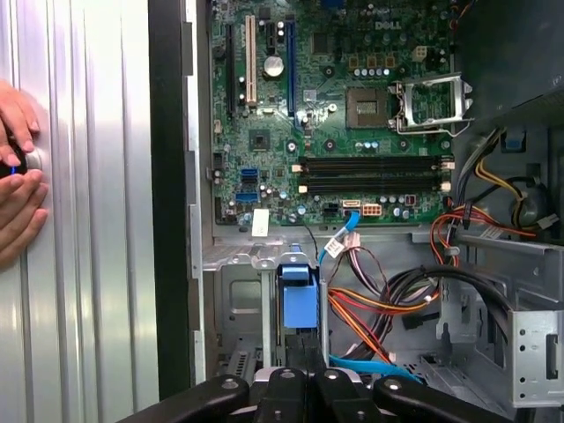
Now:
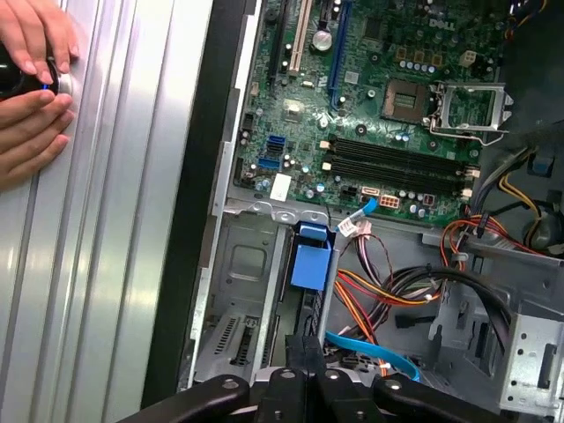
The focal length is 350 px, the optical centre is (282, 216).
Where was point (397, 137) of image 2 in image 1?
[367, 145]
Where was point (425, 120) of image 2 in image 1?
[390, 122]
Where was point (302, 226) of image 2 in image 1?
[284, 269]
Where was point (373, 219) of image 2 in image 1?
[360, 229]
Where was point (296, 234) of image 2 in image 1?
[279, 277]
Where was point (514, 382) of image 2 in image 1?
[522, 379]
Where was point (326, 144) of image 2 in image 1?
[298, 168]
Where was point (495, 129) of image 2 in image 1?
[460, 118]
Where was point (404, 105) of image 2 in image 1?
[367, 111]
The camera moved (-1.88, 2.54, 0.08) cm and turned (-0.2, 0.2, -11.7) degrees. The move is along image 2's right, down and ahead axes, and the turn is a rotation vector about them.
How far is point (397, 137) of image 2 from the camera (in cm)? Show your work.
In image 1: (367, 145)
Lens distortion: small
With the camera's turn undone = (367, 145) rotated by (0.2, -0.2, 11.7) degrees = (379, 162)
Shift in y = 162 - 137 = 25 px
Pixels from centre = 162 - 216 = -54 px
Depth = (focal length * move down - pixels from centre * move ahead) / shift = (350 * 2.54 - (-54) * 0.08) / 25 = (889 - (-4.32)) / 25 = 893.32 / 25 = 35.7 cm
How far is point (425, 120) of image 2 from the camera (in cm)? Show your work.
In image 1: (390, 122)
Lens distortion: small
With the camera's turn undone = (390, 122) rotated by (0.2, -0.2, 11.7) degrees = (406, 145)
Shift in y = 145 - 120 = 25 px
Pixels from centre = 145 - 216 = -71 px
Depth = (focal length * move down - pixels from centre * move ahead) / shift = (350 * 2.54 - (-71) * 0.08) / 25 = (889 - (-5.68)) / 25 = 894.68 / 25 = 35.8 cm
